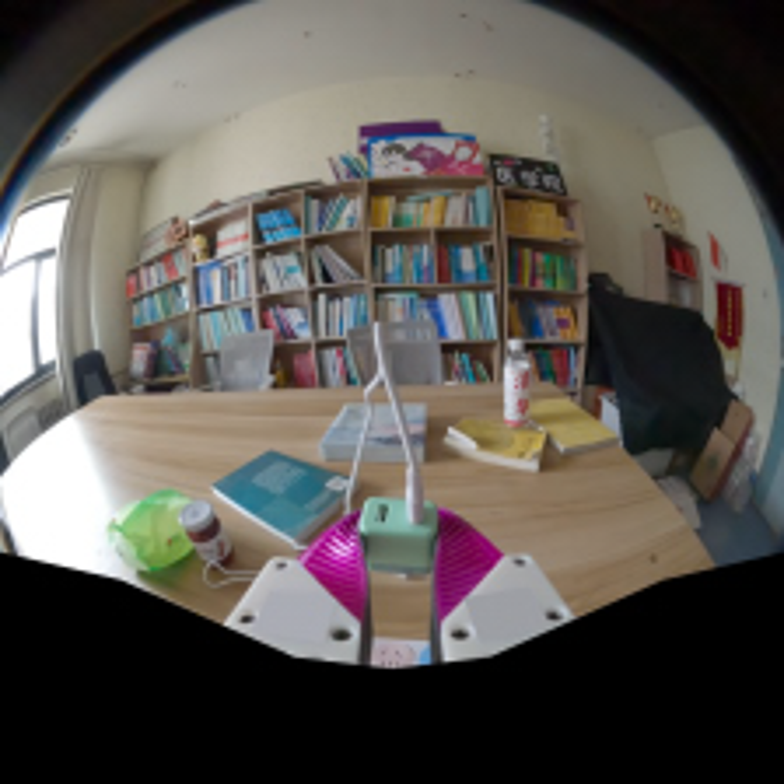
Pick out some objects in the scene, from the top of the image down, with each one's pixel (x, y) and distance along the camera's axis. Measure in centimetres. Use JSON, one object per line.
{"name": "yellow book", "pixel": [439, 208], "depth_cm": 166.0}
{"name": "wooden bookshelf", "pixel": [232, 232], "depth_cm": 180.6}
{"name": "wooden bookshelf", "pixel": [540, 236], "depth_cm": 161.1}
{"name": "wooden bookshelf", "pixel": [183, 327], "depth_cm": 210.4}
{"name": "gray mesh chair", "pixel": [414, 351], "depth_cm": 157.6}
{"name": "gray mesh chair", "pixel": [243, 358], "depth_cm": 192.0}
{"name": "clear plastic bottle", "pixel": [519, 369], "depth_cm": 62.2}
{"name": "yellow book", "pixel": [572, 428], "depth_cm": 62.5}
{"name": "yellow book", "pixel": [495, 442], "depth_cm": 59.8}
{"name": "teal book", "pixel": [295, 498], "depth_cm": 47.2}

